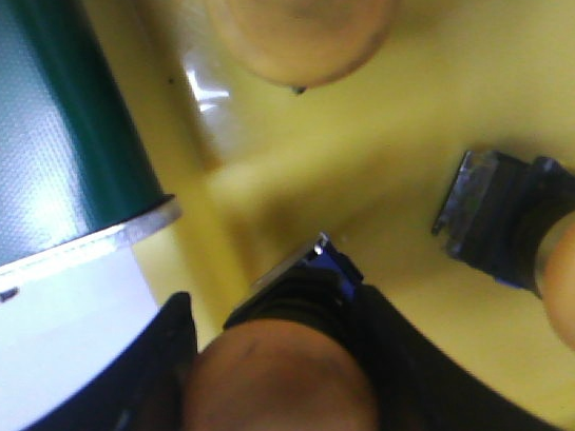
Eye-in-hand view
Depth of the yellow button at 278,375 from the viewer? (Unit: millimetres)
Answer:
82
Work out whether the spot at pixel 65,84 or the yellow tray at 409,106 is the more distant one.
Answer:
yellow tray at 409,106
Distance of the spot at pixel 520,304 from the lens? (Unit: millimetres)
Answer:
200
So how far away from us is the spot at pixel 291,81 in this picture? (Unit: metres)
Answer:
0.105
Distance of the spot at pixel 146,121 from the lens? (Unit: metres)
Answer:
0.155
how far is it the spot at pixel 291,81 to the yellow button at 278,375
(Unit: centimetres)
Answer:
5.7
